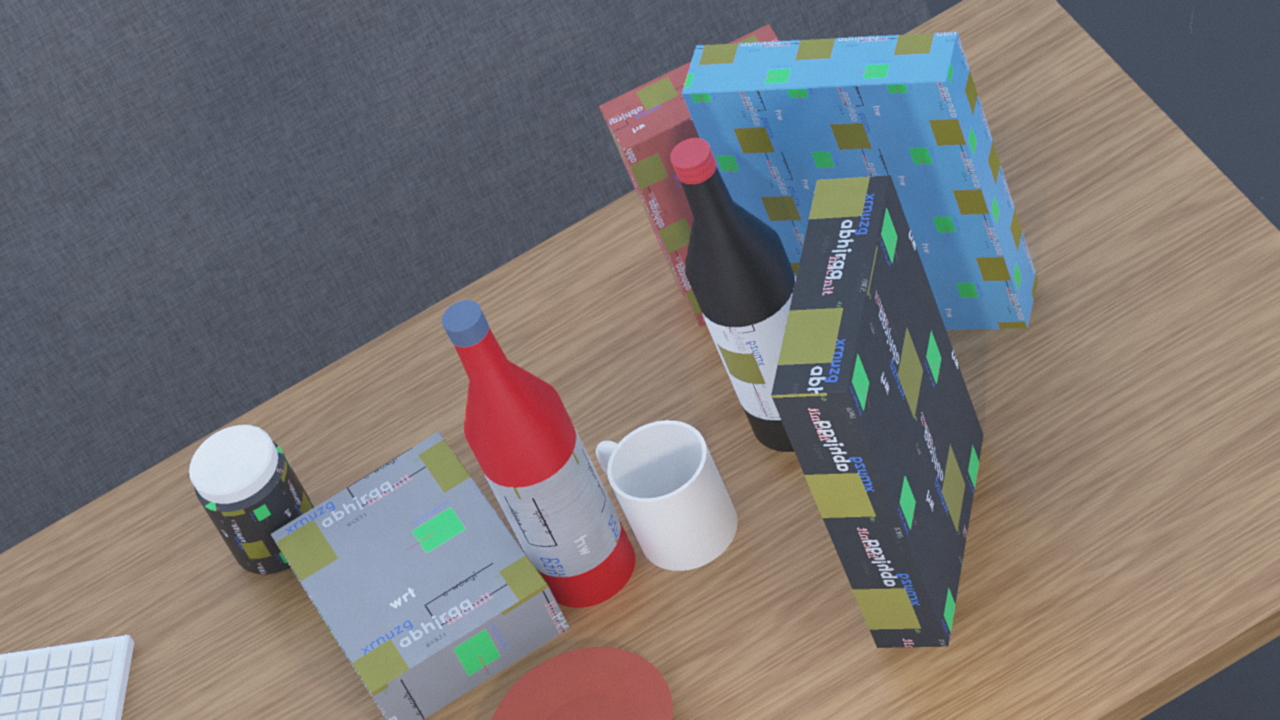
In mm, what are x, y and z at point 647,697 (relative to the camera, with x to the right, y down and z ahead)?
(6, 250, 2654)

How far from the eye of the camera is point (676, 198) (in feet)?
9.193

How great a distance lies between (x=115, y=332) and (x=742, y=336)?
2.821 ft

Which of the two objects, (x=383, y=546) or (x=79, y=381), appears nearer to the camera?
(x=383, y=546)

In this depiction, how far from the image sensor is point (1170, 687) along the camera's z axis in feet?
8.373

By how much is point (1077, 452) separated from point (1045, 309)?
0.151 meters

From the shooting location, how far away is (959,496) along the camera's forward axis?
104.85 inches

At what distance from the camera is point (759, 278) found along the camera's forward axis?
104.31 inches

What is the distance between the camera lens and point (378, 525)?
2.784 metres

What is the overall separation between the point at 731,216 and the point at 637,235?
369 millimetres

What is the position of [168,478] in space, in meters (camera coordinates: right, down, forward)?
(-0.391, 0.098, 2.971)

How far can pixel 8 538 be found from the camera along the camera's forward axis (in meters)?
3.428

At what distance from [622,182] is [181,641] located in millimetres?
834

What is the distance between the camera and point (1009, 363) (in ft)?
9.114

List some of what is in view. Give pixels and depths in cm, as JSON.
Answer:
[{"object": "box", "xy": [879, 412], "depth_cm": 247.6}]

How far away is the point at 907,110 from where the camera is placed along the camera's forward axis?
103.61 inches

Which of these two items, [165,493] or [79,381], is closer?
[165,493]

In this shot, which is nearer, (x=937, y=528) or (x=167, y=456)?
(x=937, y=528)
